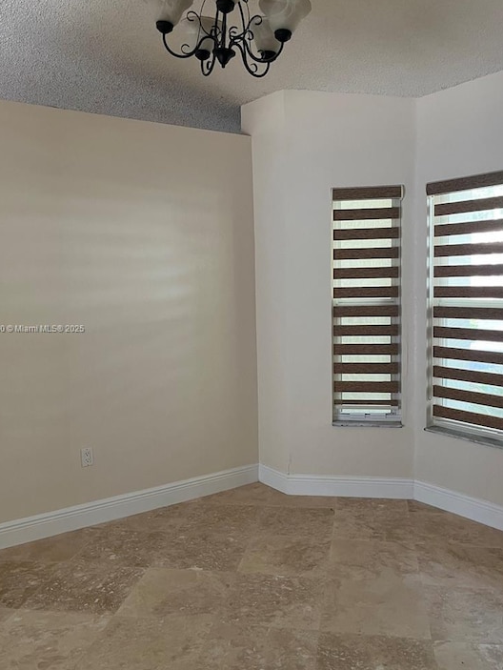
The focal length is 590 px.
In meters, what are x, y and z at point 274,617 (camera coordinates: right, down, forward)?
(0.11, 1.30, 2.74)

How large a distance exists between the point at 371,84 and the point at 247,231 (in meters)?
1.32

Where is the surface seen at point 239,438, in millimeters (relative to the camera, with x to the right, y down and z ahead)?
(-88, 776, 4448)

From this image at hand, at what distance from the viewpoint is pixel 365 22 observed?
2910 millimetres

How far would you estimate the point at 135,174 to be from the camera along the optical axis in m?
3.89

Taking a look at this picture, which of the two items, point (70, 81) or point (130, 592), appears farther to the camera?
point (70, 81)

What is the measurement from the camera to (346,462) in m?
4.19

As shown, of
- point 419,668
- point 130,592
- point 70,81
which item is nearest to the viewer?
point 419,668

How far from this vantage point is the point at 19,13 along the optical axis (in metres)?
2.85

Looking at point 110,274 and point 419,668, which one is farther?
point 110,274

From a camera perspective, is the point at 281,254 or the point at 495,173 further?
the point at 281,254

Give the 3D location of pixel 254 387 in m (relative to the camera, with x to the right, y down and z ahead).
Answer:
(0.03, 0.40, 4.50)

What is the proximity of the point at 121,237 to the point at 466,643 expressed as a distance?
294 centimetres

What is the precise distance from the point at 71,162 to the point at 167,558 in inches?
94.8

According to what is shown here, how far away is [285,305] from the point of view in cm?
420

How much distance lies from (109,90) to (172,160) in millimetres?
603

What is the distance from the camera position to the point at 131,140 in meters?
3.85

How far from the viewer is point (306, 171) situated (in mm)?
4075

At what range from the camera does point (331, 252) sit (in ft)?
13.5

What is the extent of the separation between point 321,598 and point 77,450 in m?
1.77

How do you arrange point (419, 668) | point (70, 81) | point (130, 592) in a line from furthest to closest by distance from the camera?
1. point (70, 81)
2. point (130, 592)
3. point (419, 668)

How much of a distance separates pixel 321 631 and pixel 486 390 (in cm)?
185

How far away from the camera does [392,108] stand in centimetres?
394
